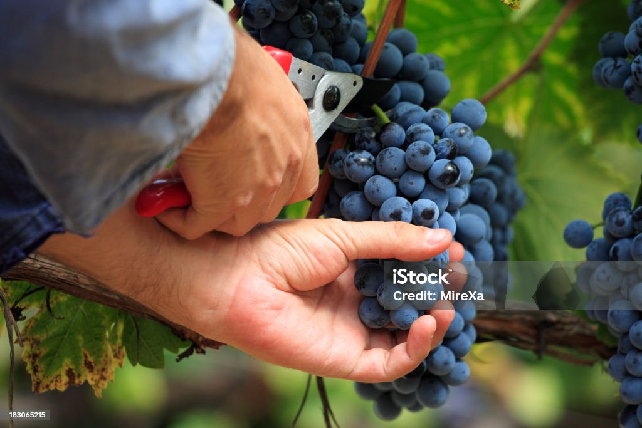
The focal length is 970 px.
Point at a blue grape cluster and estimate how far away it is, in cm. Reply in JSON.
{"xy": [434, 199], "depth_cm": 49.7}
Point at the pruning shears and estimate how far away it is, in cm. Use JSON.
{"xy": [320, 111], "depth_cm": 50.2}
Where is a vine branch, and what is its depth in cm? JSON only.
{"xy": [487, 322], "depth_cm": 61.8}
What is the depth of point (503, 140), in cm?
69.1
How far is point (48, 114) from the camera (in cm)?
36.7
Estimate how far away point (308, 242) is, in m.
0.503
